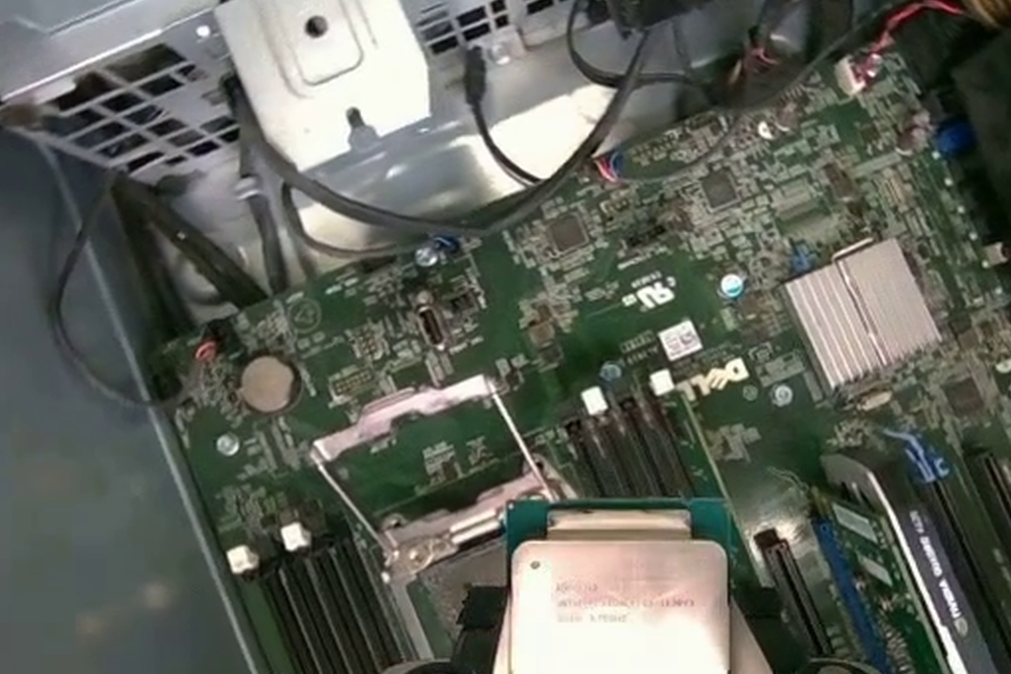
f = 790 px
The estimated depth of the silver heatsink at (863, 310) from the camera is 11.0 inches.
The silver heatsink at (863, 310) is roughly 1.7 inches across.
